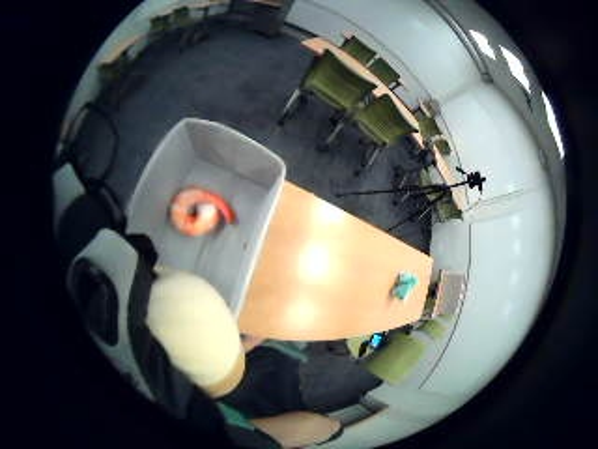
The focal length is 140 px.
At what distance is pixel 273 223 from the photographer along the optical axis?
0.356 meters

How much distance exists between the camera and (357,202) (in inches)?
55.39

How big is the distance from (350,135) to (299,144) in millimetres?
763

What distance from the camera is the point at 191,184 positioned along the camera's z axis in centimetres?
27.1

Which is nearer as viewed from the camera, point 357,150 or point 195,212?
point 195,212

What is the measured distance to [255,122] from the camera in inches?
46.19

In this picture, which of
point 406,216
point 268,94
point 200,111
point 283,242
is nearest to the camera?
point 283,242

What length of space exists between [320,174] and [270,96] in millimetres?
1160

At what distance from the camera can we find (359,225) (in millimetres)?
452

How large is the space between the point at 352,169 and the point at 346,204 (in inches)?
17.13

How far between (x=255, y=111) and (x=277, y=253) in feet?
4.983

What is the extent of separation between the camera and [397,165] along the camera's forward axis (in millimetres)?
1861

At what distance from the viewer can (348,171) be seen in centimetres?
143.9

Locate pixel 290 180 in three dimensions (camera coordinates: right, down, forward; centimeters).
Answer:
(-11.3, -30.7, 119.4)

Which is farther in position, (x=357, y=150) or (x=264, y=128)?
(x=357, y=150)

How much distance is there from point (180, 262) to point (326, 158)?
1.423m

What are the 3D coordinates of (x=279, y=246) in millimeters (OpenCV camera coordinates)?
(-62, 77, 353)

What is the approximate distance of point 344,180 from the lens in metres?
1.398

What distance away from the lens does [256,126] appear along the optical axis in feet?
3.851

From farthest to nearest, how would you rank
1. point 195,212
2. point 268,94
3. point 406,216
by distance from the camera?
1. point 406,216
2. point 268,94
3. point 195,212

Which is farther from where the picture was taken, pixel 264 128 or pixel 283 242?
pixel 264 128

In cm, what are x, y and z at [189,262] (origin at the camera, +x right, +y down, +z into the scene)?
(-25.3, 10.4, 24.8)

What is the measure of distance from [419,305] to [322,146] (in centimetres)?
152.0
